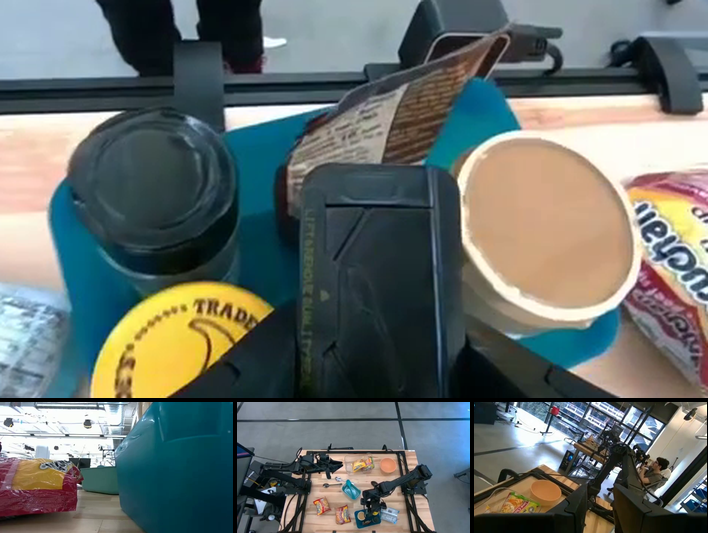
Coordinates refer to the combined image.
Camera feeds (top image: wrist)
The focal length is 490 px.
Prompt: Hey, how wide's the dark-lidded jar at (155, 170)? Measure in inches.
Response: Close to 1.6 inches.

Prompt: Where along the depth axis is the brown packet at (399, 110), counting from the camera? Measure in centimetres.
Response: About 15.7 centimetres.

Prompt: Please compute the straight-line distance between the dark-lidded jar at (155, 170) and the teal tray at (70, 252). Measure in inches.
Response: Close to 2.0 inches.

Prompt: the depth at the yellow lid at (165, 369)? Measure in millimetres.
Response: Depth: 108 millimetres.

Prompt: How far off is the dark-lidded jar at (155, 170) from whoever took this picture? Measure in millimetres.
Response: It's about 127 millimetres away.

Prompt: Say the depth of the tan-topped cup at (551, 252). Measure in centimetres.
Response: The tan-topped cup at (551, 252) sits about 13.3 centimetres away.

